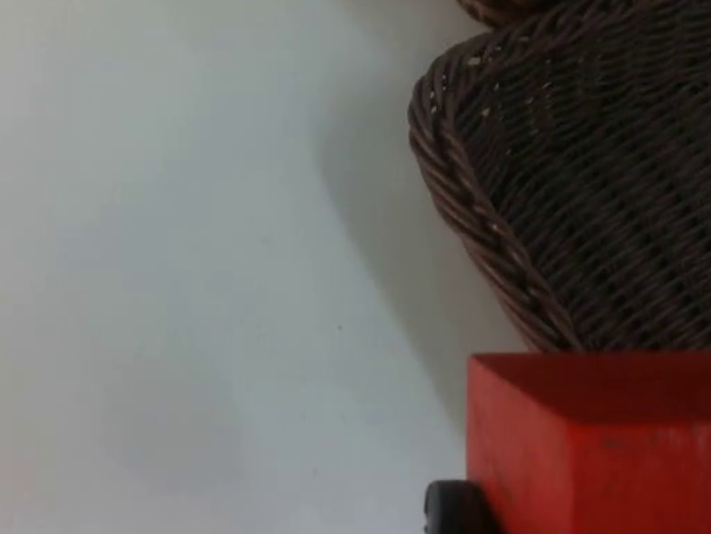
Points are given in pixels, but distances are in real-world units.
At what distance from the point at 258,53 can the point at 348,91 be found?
4.1cm

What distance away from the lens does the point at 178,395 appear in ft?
1.018

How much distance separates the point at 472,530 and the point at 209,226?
0.835ft

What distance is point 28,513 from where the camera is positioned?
288 mm

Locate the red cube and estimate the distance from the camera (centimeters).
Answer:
(626, 491), 8.1 centimeters

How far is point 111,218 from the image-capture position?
330mm

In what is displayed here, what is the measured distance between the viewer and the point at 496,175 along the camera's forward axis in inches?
13.44

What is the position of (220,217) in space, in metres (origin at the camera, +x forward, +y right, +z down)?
(0.337, -0.054, -0.020)

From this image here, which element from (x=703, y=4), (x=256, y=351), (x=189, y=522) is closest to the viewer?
(x=189, y=522)

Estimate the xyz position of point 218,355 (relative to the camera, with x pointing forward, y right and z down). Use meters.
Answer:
(0.318, -0.052, 0.033)

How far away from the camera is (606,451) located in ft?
0.267

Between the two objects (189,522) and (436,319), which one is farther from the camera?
(436,319)

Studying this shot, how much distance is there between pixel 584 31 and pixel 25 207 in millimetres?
219

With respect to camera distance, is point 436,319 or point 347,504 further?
point 436,319

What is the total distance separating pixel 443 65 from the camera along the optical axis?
30.1 cm

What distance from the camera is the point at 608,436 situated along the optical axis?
0.081 metres

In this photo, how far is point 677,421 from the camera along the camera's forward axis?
0.270 feet
